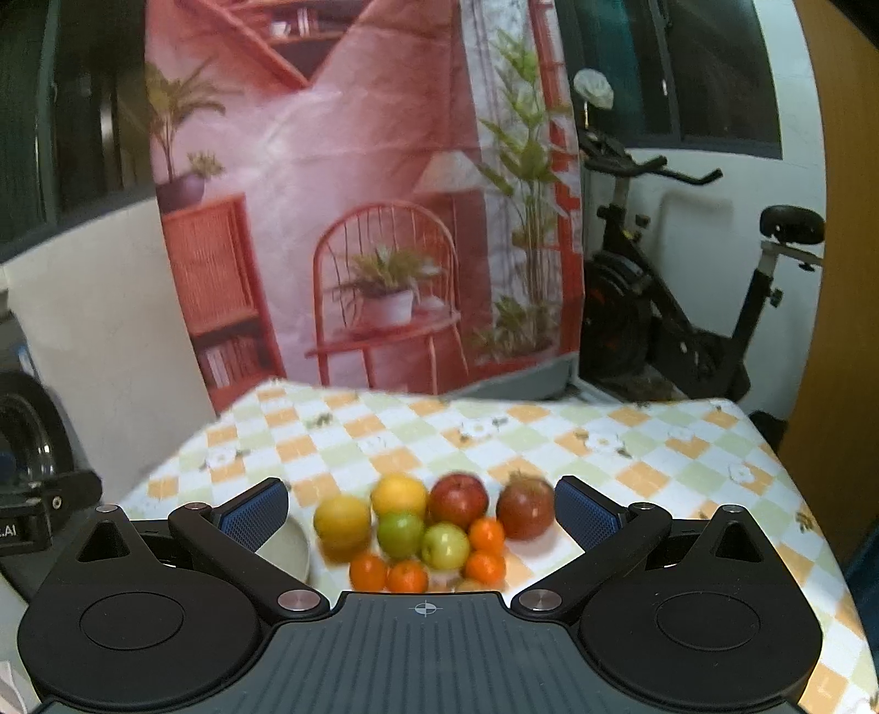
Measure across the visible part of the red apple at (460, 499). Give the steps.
True span ≈ 5.9 cm
Endpoints: (430, 491), (486, 507)
Span in the image = √((486 - 430)² + (507 - 491)²) = 58 px
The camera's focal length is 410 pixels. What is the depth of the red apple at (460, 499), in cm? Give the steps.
Depth = focal length · true span / span in the image = 410 · 5.9 / 58 = 41.7 cm
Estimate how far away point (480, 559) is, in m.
0.341
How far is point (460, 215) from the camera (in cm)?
107.9
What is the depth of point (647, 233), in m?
1.386
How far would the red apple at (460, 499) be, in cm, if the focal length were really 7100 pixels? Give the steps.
Depth = focal length · true span / span in the image = 7100 · 5.9 / 58 = 722.2 cm
